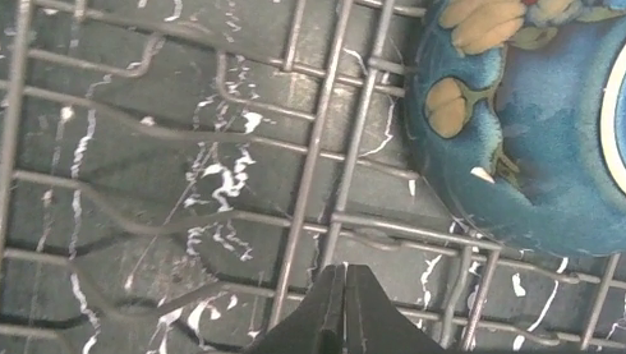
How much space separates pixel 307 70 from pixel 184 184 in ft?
0.203

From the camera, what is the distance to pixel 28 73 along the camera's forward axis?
0.642 ft

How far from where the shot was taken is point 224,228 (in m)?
0.214

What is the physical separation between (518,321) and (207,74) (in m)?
0.168

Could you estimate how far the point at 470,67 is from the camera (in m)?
0.167

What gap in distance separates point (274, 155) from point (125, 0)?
0.239 ft

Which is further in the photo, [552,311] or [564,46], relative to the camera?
[552,311]

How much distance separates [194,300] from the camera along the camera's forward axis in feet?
0.714

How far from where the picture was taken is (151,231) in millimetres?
211

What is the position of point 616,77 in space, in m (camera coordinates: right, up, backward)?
(0.080, 0.026, -0.142)

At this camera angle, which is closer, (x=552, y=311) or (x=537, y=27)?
(x=537, y=27)

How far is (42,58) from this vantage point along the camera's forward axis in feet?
0.637

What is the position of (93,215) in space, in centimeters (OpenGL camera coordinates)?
(-7.9, -1.4, -20.7)

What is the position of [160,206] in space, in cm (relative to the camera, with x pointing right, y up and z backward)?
(-5.6, -1.1, -20.9)

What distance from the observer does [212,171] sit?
0.688ft

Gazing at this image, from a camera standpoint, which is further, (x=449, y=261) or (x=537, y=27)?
(x=449, y=261)

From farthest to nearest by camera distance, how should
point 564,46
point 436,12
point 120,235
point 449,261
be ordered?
point 449,261 → point 120,235 → point 436,12 → point 564,46

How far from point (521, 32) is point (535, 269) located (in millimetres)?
118

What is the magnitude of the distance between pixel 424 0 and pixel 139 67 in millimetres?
106

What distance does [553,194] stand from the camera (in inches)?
6.32

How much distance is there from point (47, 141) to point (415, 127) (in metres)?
0.129

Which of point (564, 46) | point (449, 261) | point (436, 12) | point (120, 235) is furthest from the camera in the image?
point (449, 261)

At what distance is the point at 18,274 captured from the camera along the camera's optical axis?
0.207 metres
